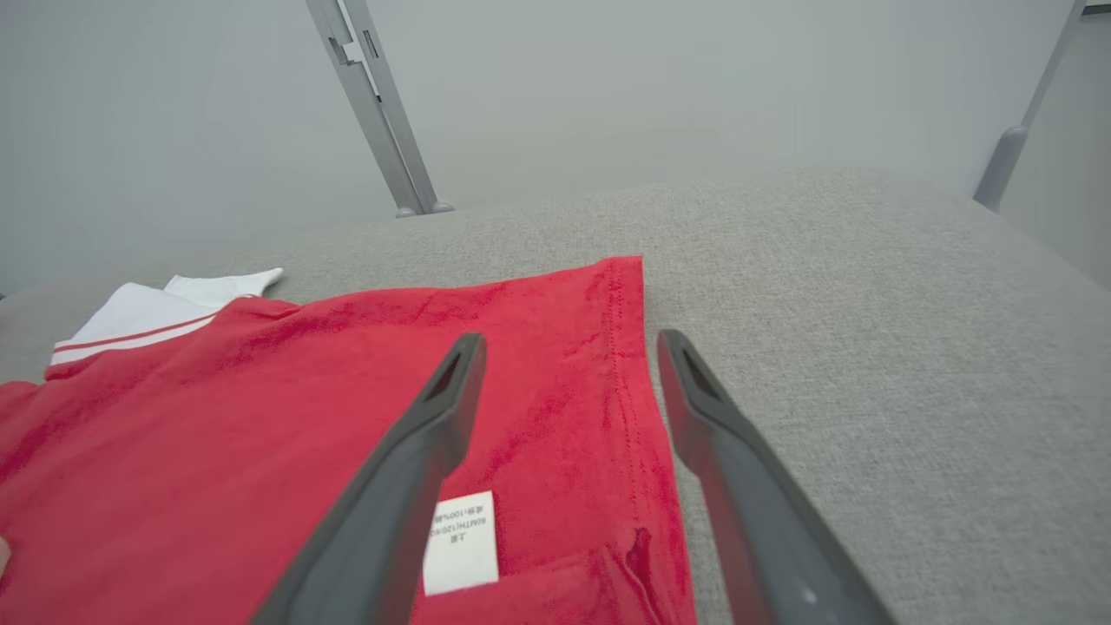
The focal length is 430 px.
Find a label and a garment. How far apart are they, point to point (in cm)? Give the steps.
Label: pixel (460, 542), depth ≈ 15.4 cm
Garment: pixel (303, 416), depth ≈ 21.5 cm
Gap across the image ≈ 9.8 cm
Depth gap = 21.5 − 15.4 = 6.1 cm
Distance = √(gap across the image² + depth gap²) = √(9.8² + 6.1²) = 11.5 cm
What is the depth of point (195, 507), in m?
0.187
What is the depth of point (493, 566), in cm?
14.7
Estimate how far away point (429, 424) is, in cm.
7.8
